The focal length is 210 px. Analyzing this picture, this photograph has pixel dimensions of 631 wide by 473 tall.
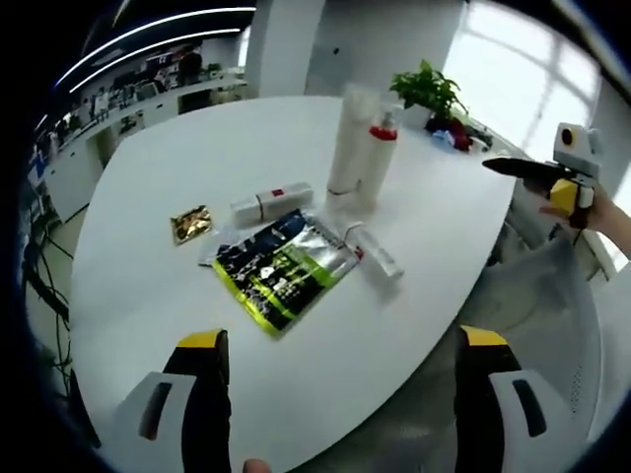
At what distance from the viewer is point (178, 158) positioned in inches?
14.41

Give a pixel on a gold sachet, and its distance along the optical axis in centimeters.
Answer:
(190, 223), 25.0 centimeters

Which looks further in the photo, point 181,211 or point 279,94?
point 279,94

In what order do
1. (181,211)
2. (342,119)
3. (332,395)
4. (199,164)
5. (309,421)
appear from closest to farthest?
(309,421)
(332,395)
(342,119)
(181,211)
(199,164)

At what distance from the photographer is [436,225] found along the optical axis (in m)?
0.348

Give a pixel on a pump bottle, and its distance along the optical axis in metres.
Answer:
(375, 156), 0.274 metres

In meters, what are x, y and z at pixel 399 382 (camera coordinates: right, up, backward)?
(0.064, -0.139, -0.167)

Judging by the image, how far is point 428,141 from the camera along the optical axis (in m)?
0.749

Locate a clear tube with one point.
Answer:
[373,251]

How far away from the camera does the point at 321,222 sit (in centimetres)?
29.4

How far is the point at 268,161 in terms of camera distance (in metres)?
0.392

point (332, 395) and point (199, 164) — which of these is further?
point (199, 164)

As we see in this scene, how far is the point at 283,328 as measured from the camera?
18.8 cm

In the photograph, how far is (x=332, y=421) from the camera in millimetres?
135

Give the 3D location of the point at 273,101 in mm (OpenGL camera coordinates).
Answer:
(-299, 683, -810)

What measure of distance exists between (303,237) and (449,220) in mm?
288

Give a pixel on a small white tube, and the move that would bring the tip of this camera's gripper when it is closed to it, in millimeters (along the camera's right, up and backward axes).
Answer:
(268, 202), offset (-87, 105, -144)

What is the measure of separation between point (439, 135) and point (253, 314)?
2.961ft

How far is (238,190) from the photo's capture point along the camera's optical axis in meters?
0.314

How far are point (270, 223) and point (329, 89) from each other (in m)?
3.228

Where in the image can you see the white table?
[148,286]

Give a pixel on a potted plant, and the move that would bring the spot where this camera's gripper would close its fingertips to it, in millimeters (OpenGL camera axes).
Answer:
(426, 91), offset (417, 743, -573)

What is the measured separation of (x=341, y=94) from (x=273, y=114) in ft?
8.328
